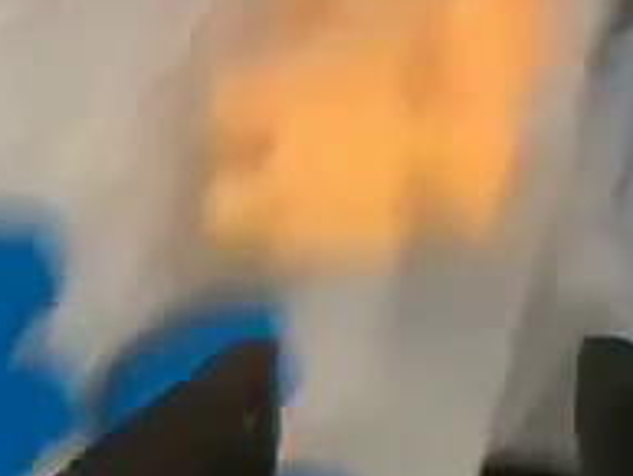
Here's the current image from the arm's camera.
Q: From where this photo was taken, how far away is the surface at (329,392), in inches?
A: Depth: 15.1 inches.
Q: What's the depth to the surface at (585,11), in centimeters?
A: The surface at (585,11) sits about 55.9 centimeters away.
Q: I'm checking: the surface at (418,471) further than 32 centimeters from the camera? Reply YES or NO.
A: YES
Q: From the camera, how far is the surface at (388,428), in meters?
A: Roughly 0.414 meters.
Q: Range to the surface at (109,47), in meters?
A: It's about 0.306 meters away.
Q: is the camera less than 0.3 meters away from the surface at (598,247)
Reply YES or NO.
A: NO
